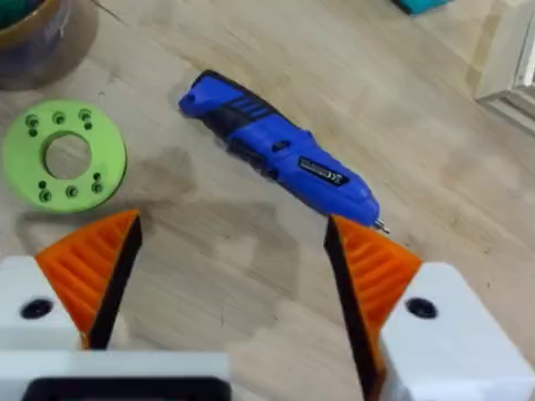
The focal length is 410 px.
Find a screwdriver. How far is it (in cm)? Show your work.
Location: (282, 150)
Edge pixels: (273, 181), (308, 132)
Span in the image = √((308 - 273)² + (181 - 132)²) = 60 px
Physical span ≈ 5.1 cm
Depth = focal length · physical span / span in the image = 410 · 5.1 / 60 = 34.9 cm
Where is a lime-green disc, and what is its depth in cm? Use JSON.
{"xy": [66, 157], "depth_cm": 32.1}
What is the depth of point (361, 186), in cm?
35.1
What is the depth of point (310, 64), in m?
0.390
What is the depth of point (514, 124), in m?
0.456
